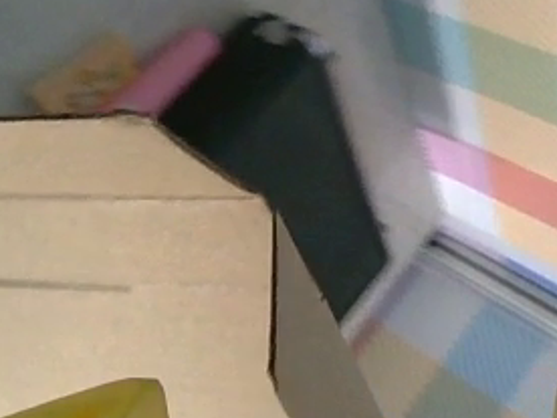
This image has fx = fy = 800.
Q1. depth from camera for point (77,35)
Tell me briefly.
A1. Point (77,35) is at a depth of 45.3 centimeters.

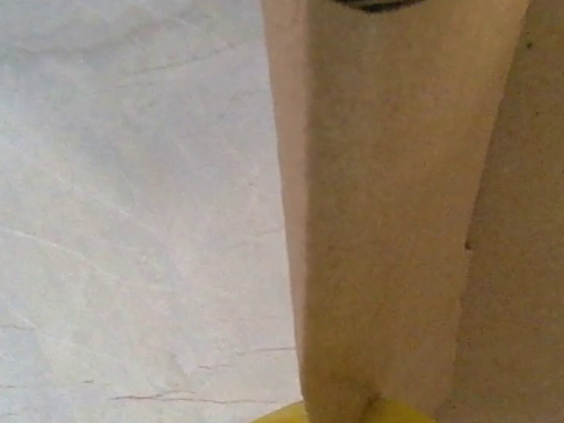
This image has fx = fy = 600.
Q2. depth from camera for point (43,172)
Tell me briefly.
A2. Point (43,172) is at a depth of 18.9 centimeters.

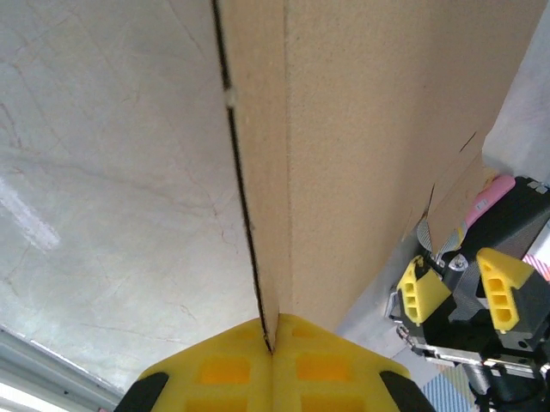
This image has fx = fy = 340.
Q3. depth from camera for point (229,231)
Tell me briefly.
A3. Point (229,231) is at a depth of 26.2 centimeters.

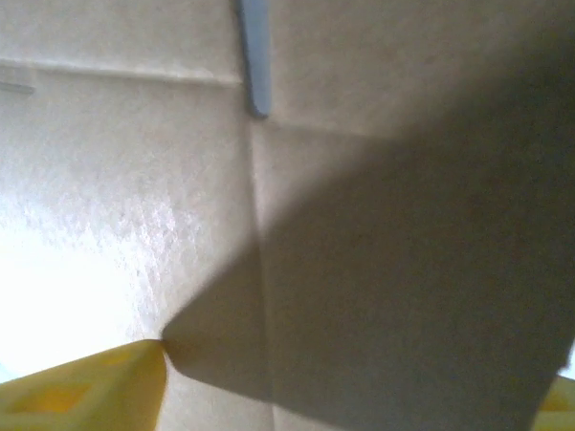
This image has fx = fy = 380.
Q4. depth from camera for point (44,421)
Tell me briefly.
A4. Point (44,421) is at a depth of 5.7 centimeters.

